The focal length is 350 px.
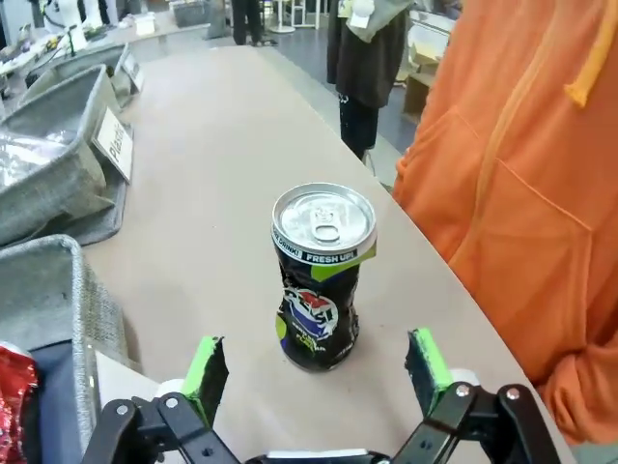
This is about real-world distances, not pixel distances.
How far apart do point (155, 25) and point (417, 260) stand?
2149 mm

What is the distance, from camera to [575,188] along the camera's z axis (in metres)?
0.203

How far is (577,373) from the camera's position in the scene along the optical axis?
0.226 m

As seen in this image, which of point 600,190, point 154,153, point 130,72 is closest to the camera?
point 600,190

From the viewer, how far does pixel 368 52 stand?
117.2cm

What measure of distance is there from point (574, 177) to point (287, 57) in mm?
4001

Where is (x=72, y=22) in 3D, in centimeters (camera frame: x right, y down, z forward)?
(-135.3, -123.9, 136.6)

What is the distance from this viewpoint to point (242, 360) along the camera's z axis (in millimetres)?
251

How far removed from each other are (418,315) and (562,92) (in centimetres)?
21.5

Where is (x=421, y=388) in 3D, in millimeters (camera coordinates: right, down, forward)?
(41, 54, 116)

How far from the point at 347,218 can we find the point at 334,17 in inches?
54.94

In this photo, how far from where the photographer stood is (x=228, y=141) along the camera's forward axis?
1.565ft

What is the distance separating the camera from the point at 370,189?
406mm

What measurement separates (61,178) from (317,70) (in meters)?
3.453

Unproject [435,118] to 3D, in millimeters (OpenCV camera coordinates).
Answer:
(144, -140, 366)

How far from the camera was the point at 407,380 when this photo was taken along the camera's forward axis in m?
0.243

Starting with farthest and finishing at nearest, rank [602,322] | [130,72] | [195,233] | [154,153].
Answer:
[130,72] → [154,153] → [195,233] → [602,322]

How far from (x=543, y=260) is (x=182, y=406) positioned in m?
0.278

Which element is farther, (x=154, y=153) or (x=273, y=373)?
(x=154, y=153)

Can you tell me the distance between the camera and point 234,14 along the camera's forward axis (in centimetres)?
362.2

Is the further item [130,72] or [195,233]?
[130,72]

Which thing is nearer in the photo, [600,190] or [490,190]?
[600,190]

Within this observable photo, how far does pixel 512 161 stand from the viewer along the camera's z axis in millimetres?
249
